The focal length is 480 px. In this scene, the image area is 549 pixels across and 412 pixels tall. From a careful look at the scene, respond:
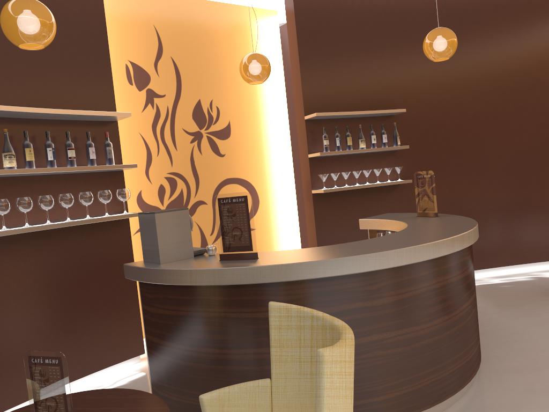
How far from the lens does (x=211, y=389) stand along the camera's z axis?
2859mm

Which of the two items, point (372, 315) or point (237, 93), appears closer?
point (372, 315)

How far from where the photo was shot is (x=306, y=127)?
18.3 feet

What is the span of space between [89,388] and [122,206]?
5.11 feet

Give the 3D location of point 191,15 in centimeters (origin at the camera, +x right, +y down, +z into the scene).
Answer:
(-97, -223, 558)

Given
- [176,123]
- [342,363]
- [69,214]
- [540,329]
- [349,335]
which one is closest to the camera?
[342,363]

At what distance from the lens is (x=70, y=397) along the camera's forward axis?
1.75 metres

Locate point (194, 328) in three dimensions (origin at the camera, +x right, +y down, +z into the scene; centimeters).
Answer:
(-49, 74, 288)

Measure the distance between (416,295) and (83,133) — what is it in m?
2.99

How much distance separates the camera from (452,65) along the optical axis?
622 cm

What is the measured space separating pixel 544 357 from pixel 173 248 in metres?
2.94

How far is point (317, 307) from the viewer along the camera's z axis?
269cm

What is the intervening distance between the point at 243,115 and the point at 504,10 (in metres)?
3.73

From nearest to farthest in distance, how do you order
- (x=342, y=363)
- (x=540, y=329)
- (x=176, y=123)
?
(x=342, y=363) → (x=540, y=329) → (x=176, y=123)

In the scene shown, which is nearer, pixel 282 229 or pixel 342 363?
pixel 342 363

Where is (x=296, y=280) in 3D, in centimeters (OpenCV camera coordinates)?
(12, 41, 263)

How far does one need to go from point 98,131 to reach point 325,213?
2745 millimetres

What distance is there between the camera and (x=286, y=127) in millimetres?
6342

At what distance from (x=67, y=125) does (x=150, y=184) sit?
1418mm

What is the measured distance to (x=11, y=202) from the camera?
358 cm

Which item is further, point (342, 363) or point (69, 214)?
point (69, 214)

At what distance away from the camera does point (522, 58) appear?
6.33 metres

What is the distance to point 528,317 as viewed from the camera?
4.61 meters
